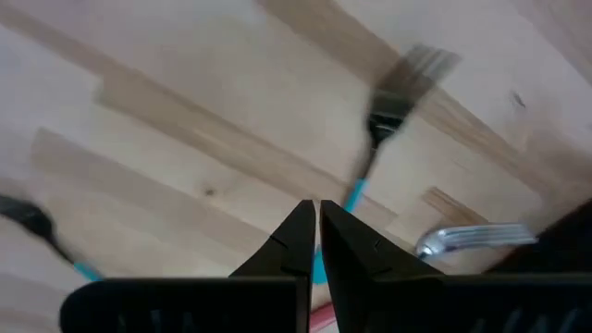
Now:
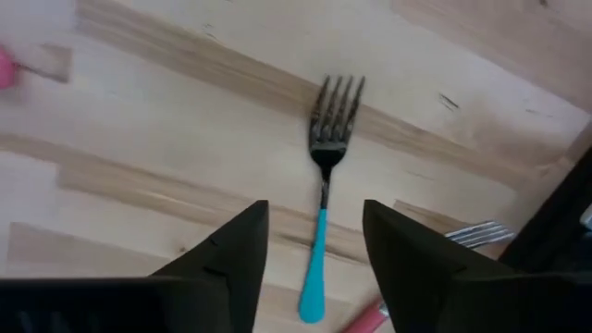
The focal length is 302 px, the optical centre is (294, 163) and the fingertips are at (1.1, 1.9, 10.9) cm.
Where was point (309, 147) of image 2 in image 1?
[367, 114]
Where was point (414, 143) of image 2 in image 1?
[470, 135]
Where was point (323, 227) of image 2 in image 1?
[355, 196]
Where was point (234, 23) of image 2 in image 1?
out of view
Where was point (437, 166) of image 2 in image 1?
[484, 162]
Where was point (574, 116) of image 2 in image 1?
out of view
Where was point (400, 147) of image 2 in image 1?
[455, 135]
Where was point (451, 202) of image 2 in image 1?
[483, 199]
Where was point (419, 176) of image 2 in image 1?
[463, 168]
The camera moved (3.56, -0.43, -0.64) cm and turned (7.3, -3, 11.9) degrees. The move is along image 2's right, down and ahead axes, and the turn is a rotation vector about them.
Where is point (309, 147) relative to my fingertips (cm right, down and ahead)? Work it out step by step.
Same point in image 1: (367, 114)
Lens distortion: small
With the camera's turn undone = (367, 114) rotated by (-7.3, 3, -11.9) degrees = (375, 137)
Shift in x = 375 − 309 = 66 px
Pixels from centre = 375 − 294 = 81 px
Depth = (focal length × move right − pixels from centre × move ahead) / shift = (302 × 3.56 − 81 × (-0.64)) / 66 = (1075.12 − (-51.84)) / 66 = 1126.96 / 66 = 17.1 cm
Right of the camera = (x − centre x) × depth / focal length = (309 − 294) × 17.1 / 302 = 0.8 cm
Down from the camera = (y − centre y) × depth / focal length = (147 − 163) × 17.1 / 302 = -0.9 cm
From the fingertips = (right, down, depth) − fingertips = (0.8, -0.9, 17.1) − (1.1, 1.9, 10.9) = (-0.3, -2.8, 6.2) cm
Between the fingers? no
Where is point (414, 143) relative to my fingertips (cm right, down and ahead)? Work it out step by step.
Same point in image 1: (470, 135)
Lens distortion: small
With the camera's turn undone = (470, 135) rotated by (-7.3, 3, -11.9) degrees = (484, 135)
Shift in x = 484 − 414 = 70 px
Pixels from centre = 484 − 294 = 190 px
Depth = (focal length × move right − pixels from centre × move ahead) / shift = (302 × 3.56 − 190 × (-0.64)) / 70 = (1075.12 − (-121.6)) / 70 = 1196.72 / 70 = 17.1 cm
Right of the camera = (x − centre x) × depth / focal length = (414 − 294) × 17.1 / 302 = 6.8 cm
Down from the camera = (y − centre y) × depth / focal length = (143 − 163) × 17.1 / 302 = -1.1 cm
From the fingertips = (right, down, depth) − fingertips = (6.8, -1.1, 17.1) − (1.1, 1.9, 10.9) = (5.7, -3.0, 6.2) cm
Between the fingers? no
